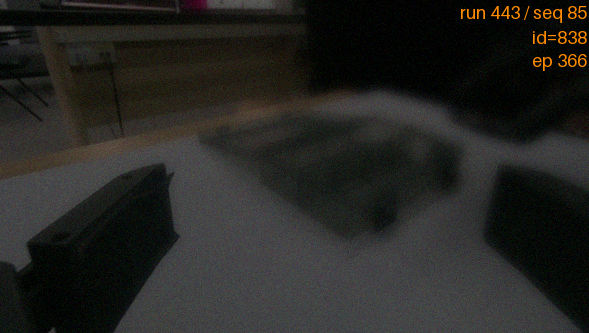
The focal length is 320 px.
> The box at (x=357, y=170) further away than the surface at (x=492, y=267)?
Yes.
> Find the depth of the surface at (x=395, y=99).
The surface at (x=395, y=99) sits about 0.656 m away.
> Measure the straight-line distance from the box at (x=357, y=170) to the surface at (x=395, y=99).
roughly 0.367 m
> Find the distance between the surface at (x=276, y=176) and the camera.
I'd say 0.321 m.
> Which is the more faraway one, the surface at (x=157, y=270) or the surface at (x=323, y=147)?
The surface at (x=323, y=147), by depth.
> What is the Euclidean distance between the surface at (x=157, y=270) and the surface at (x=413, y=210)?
Roughly 0.232 m in a straight line.
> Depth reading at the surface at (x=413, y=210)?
I'd say 0.309 m.
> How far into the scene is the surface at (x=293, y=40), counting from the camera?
Roughly 1.701 m.
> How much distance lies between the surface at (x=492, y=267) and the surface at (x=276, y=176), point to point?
Best guess: 0.199 m.
